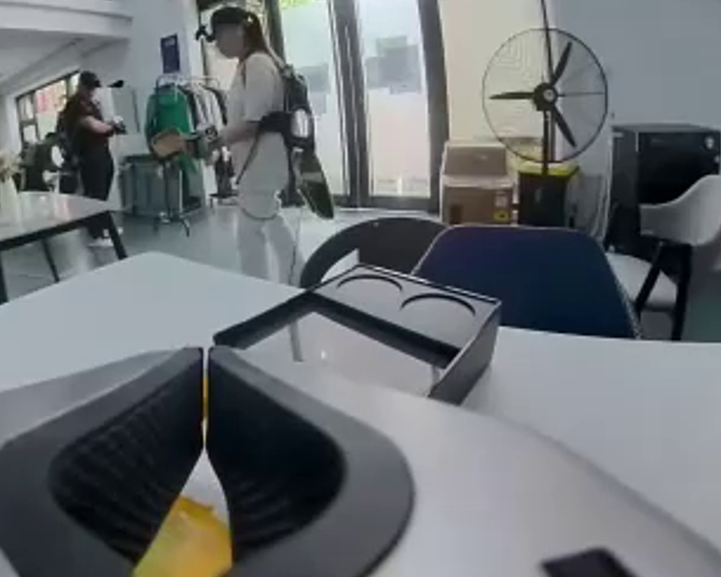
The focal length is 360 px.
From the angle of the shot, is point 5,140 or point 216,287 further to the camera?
point 5,140

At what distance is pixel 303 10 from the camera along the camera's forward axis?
9.443 ft

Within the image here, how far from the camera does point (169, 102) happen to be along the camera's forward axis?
2494mm

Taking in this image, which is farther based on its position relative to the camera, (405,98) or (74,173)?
(405,98)

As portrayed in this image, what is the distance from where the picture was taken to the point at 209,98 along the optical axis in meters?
2.886

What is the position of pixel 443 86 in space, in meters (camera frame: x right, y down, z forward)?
(0.836, -1.688, 2.983)

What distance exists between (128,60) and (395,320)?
192.12 inches

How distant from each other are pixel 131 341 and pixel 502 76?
129.62 inches

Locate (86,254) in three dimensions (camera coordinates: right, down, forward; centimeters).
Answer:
(-229.9, -17.1, 248.5)

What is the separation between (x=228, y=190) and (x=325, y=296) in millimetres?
4077

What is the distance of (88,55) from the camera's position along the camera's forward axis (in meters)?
3.289

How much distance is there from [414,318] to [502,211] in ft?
8.036

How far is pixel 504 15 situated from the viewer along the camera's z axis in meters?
2.599

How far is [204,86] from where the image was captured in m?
2.895

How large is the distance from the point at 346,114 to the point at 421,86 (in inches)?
29.76

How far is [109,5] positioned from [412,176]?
4094mm

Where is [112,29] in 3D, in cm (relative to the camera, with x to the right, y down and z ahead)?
(-280.9, -308.2, 281.4)

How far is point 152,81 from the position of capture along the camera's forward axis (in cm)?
327.4

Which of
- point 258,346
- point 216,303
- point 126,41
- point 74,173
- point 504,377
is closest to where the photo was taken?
point 258,346

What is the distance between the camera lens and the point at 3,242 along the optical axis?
31.95 inches

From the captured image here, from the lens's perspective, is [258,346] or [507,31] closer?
[258,346]

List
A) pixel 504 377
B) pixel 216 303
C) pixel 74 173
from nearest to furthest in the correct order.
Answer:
pixel 504 377, pixel 216 303, pixel 74 173

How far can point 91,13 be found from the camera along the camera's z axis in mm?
2445
